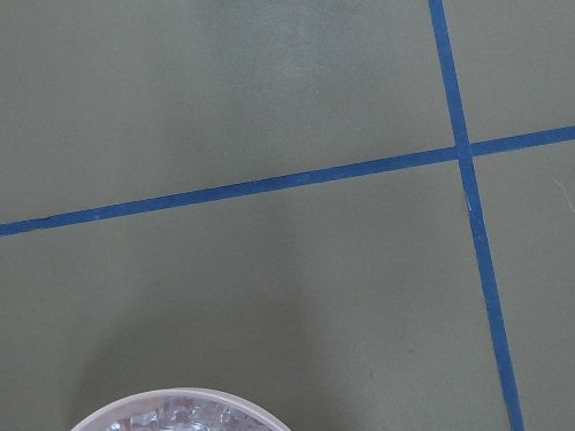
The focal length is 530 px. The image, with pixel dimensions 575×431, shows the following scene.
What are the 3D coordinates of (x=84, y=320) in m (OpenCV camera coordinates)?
(-0.163, 0.084, 0.420)

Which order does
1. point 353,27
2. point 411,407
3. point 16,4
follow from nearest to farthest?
point 411,407, point 353,27, point 16,4

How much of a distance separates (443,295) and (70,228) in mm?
297

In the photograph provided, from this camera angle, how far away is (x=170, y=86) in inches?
16.83

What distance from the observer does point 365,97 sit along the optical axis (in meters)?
0.412

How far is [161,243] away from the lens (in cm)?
41.9

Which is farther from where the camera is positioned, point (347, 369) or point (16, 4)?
point (16, 4)

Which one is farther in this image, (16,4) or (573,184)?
(16,4)

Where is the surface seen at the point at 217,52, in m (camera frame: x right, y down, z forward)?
(-0.056, -0.132, 0.426)

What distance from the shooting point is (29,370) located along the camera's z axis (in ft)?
1.383

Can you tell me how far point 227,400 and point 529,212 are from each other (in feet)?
0.827

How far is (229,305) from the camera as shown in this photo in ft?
1.345

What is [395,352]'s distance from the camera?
39.6 centimetres

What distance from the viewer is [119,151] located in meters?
0.428

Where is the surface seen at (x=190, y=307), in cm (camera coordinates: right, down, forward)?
(-7.6, 7.2, 41.2)

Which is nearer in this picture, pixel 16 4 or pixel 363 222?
pixel 363 222

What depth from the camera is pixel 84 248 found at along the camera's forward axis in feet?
1.393

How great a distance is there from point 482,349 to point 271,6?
0.307 m

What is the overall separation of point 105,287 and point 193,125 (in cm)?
14.8

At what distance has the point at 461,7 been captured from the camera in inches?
16.15

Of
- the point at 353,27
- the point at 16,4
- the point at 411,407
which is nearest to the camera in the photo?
the point at 411,407

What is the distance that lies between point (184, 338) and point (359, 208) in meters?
0.168

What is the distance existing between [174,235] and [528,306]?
0.268 m
